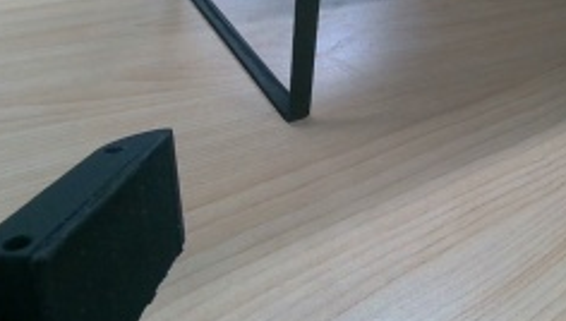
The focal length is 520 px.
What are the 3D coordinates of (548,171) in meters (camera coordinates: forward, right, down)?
(0.266, 0.144, 0.006)

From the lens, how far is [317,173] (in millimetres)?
257

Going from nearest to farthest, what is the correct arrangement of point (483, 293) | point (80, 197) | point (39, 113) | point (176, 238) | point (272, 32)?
point (80, 197) < point (176, 238) < point (483, 293) < point (39, 113) < point (272, 32)

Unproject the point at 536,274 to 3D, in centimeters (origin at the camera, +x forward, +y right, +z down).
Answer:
(21.8, 11.1, 5.0)

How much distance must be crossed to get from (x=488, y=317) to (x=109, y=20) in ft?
0.939

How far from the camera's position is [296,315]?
0.663ft

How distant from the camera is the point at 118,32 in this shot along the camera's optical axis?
34.0cm

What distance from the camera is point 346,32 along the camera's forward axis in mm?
360

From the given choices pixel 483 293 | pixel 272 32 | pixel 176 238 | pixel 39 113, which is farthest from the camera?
pixel 272 32

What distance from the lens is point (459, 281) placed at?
0.214 metres

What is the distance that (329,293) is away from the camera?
20.9 centimetres

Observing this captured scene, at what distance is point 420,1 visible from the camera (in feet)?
1.331

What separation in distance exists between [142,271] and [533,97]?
0.991ft

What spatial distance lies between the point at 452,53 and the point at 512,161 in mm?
110

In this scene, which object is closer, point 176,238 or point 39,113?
point 176,238

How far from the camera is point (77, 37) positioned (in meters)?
0.331

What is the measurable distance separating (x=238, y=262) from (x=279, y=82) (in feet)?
0.385

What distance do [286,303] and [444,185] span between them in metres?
0.103

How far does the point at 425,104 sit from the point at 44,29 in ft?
0.776

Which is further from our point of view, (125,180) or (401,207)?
(401,207)

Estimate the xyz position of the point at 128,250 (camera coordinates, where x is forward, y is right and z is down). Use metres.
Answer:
(0.080, -0.022, 0.013)

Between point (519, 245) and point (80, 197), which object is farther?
point (519, 245)

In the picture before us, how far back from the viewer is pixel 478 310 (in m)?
0.205
